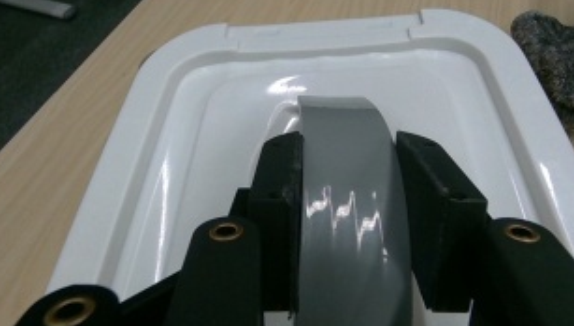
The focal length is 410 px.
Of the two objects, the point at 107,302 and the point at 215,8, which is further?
the point at 215,8

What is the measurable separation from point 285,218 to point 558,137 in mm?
110

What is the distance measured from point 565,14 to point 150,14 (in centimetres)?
42.7

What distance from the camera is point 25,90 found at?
57.40 inches

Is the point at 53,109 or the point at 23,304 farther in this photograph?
the point at 53,109

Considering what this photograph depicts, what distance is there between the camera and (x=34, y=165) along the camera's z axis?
1.157ft

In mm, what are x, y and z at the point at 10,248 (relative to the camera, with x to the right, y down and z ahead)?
(-201, 62, 312)

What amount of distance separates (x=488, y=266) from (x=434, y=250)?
1.1cm

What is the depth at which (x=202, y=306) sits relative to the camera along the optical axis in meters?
0.056

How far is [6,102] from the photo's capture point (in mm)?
1439

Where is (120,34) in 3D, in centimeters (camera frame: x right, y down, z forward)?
(-17.7, -13.7, 43.6)

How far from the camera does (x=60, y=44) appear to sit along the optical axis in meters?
1.579

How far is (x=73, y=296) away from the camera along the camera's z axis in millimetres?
62

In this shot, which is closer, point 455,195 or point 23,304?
point 455,195

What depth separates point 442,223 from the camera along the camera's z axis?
0.074 m

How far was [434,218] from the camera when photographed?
77mm

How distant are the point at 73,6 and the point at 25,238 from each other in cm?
165.1

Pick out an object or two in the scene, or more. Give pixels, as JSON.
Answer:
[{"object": "grey handle", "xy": [346, 195]}]
